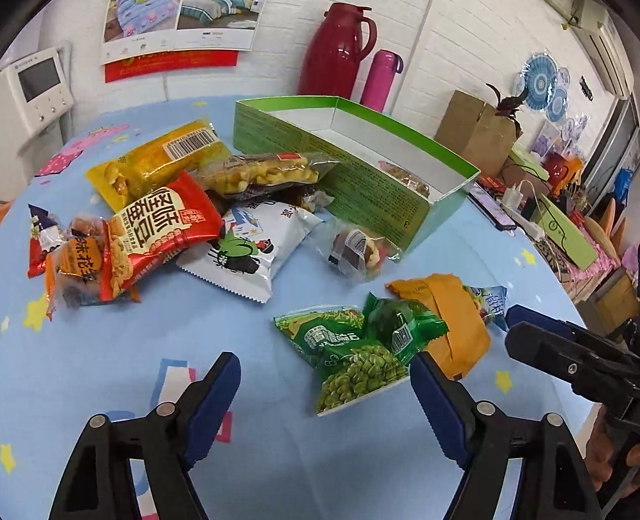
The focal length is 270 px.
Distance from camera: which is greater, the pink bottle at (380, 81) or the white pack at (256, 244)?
the pink bottle
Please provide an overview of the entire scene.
A table with a light blue patterned cloth holds a pile of colourful snack packets beside an open green box. A red jug and a pink bottle stand near a white brick wall, with assorted household items to the right. Dark gripper jaws extend into the view from the lower edge and the right side.
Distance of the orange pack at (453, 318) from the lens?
17.7 cm
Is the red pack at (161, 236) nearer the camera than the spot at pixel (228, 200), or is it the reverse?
the red pack at (161, 236)
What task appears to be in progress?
Grippers appear to be positioned to handle the snack packets, possibly to place them in the open box.
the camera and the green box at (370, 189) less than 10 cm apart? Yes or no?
no
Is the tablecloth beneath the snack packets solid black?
No, it is light blue with printed designs.
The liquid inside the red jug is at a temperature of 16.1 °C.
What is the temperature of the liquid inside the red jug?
16.1 °C
